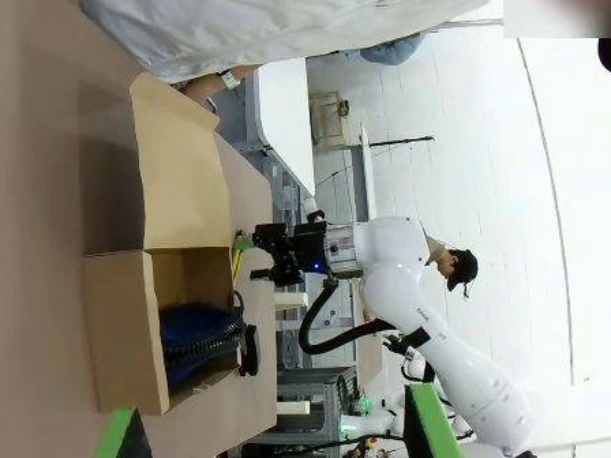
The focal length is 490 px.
[INFO] depth to pixel 340,89 (feet): 17
[INFO] camera-to-pixel 272,132 distance (feet): 4
[INFO] pixel 419,108 to the box seen at 132,345 dist (feet): 15
[INFO] pixel 360,400 ↔ pixel 340,89 distance (feet): 11
[INFO] pixel 476,89 distance from lens (feet): 15
